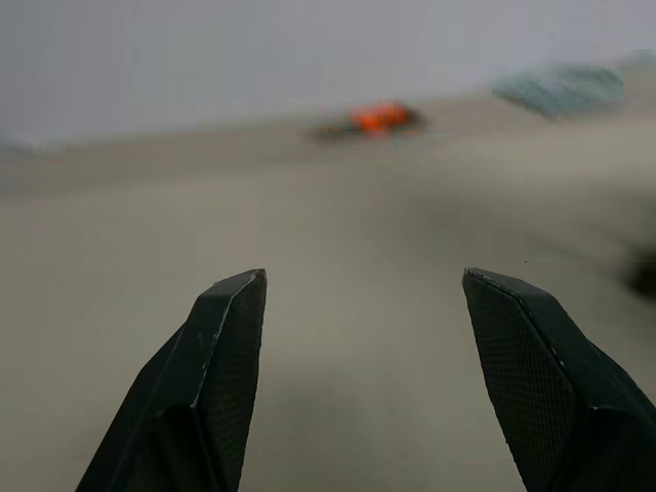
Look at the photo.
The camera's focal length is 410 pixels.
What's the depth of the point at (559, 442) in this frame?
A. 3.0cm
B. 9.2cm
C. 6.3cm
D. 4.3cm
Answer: C
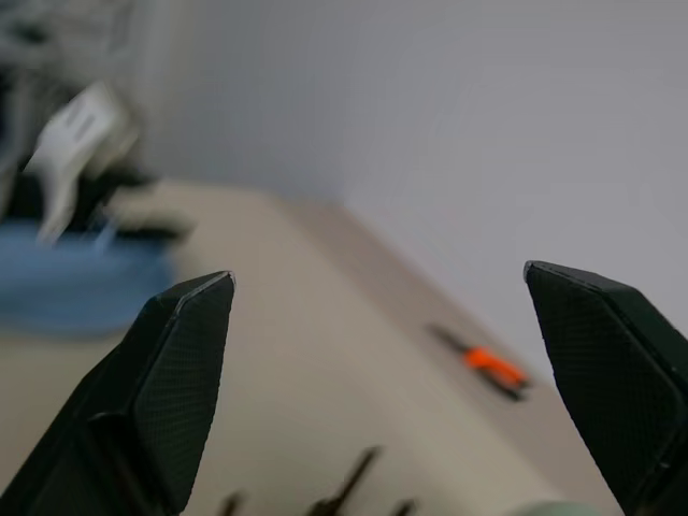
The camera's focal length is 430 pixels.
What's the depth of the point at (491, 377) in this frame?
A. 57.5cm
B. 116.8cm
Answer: A
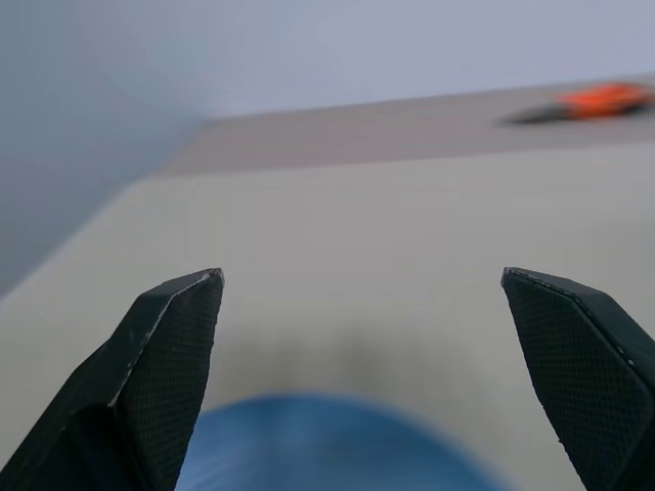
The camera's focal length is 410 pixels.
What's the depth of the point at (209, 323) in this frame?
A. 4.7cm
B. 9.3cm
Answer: B
